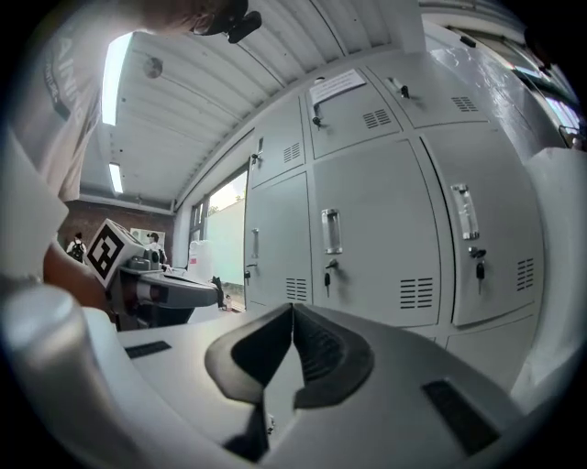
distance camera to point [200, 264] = 1247 mm
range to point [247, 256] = 510 mm
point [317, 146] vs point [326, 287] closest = Point [326, 287]
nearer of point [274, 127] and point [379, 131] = Point [379, 131]
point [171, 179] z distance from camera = 2408 mm
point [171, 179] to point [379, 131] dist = 3841 mm
